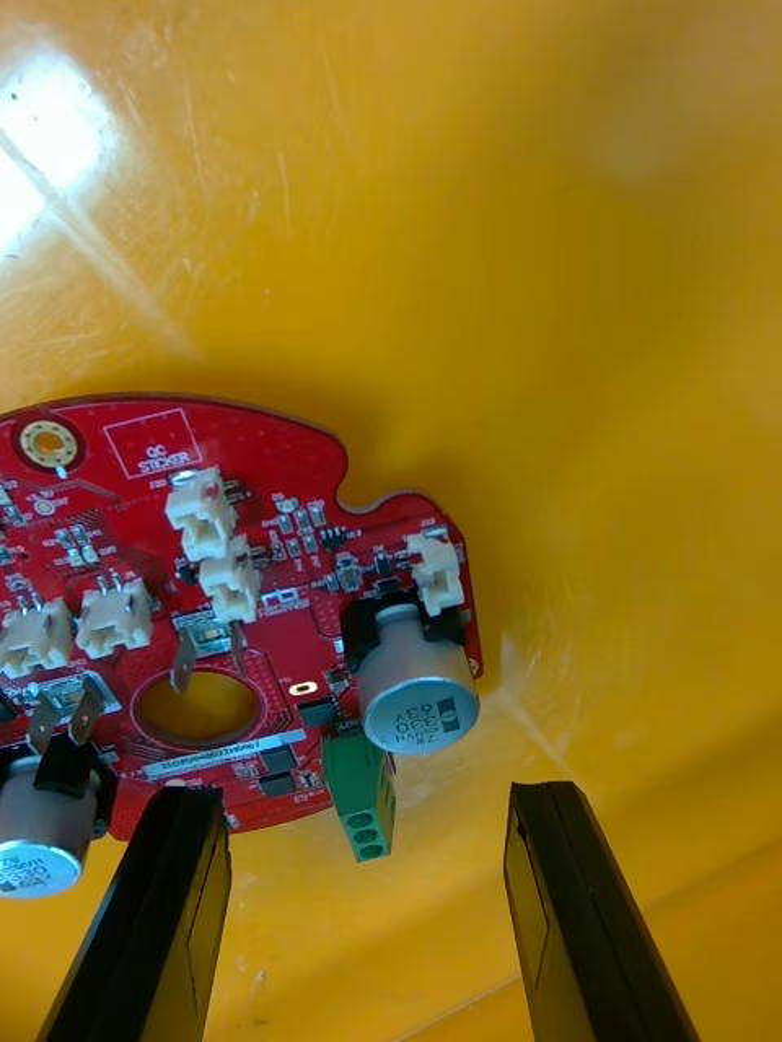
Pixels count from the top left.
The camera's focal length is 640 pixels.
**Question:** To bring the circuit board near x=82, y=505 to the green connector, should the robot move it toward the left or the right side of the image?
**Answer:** right

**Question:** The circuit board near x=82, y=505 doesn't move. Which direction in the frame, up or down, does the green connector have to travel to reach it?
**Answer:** up

